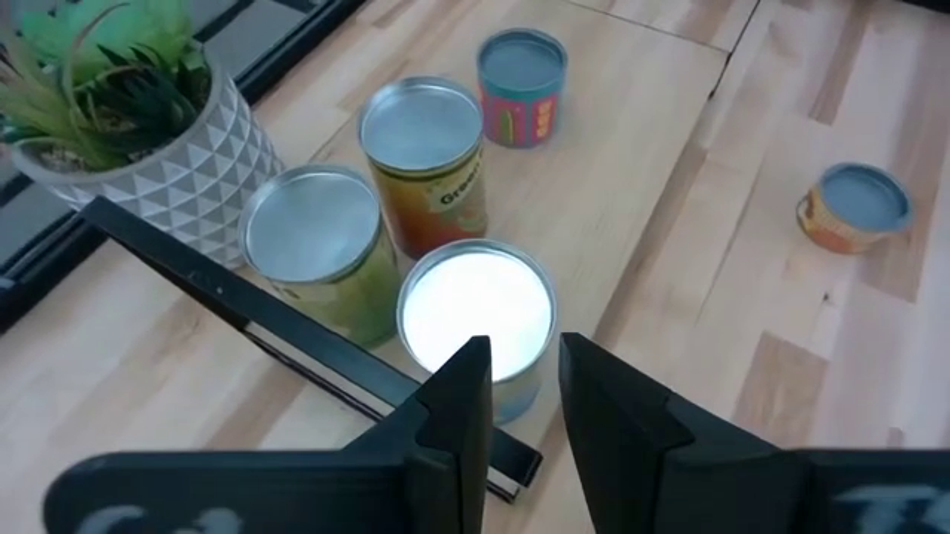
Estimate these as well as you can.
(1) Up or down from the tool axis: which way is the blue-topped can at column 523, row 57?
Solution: up
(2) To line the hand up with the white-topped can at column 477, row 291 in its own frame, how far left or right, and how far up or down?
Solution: 12mm to the left, then 27mm down
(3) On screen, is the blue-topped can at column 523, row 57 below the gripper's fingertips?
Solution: no
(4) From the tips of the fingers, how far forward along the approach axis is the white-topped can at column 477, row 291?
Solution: 103mm
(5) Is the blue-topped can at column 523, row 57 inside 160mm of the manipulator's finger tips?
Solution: no
